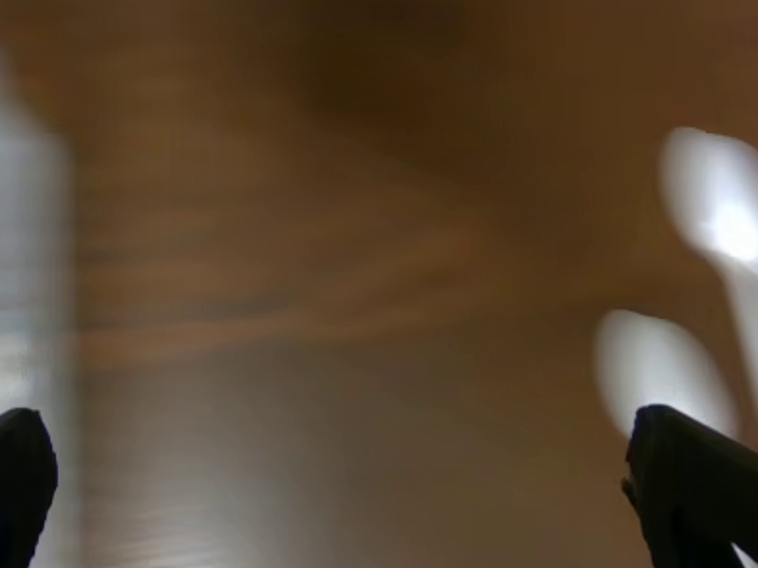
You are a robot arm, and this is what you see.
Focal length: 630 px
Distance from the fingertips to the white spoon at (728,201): 26.5cm.
